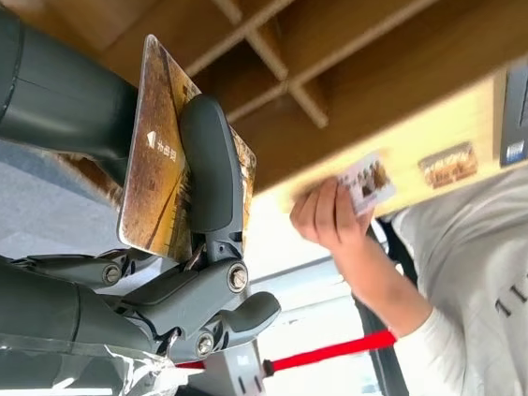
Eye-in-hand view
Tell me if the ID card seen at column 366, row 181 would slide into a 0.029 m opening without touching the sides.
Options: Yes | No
No
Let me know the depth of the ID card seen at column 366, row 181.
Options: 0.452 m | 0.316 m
0.452 m
